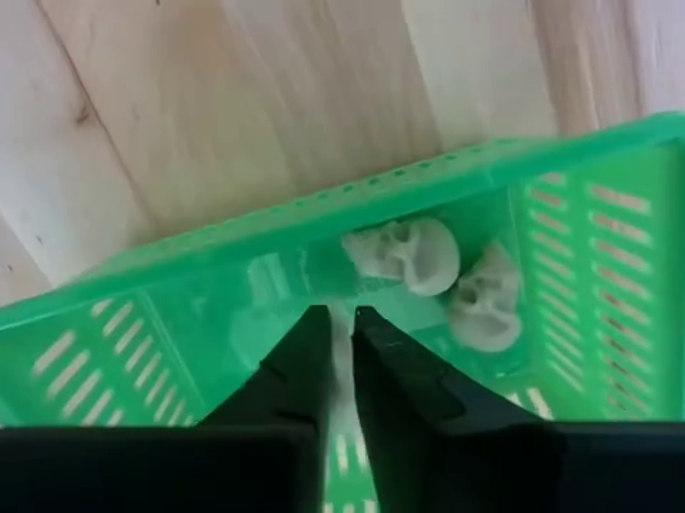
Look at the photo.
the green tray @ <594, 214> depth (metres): 0.114
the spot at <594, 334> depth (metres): 0.131
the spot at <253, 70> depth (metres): 0.124
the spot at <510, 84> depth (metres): 0.130
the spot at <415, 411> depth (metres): 0.066
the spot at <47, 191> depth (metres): 0.133
